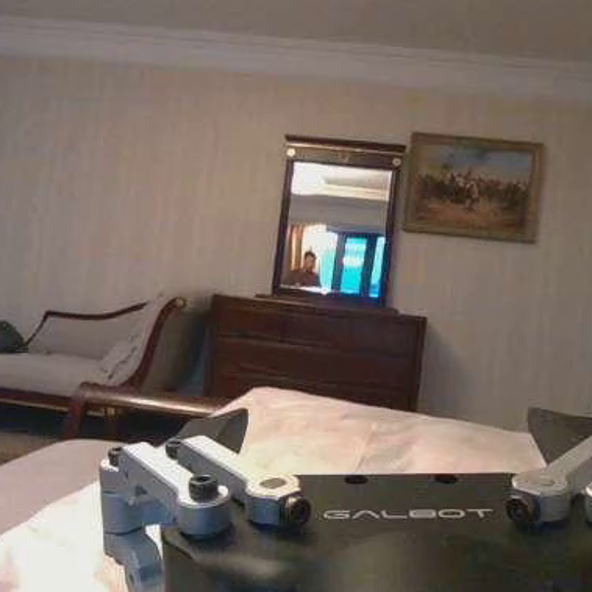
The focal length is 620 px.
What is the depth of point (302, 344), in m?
3.237
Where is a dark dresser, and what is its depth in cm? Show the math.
Pixel: (350, 353)
Edge pixels: (211, 345), (420, 359)
Apparent span = sqrt((420 - 211)**2 + (359 - 345)**2) = 209 px
Real span ~ 110.3 cm
Distance = focal length * real span / apparent span = 620 * 110.3 / 209 = 327.2 cm
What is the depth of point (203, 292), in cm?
326.7
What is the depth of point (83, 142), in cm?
387.9
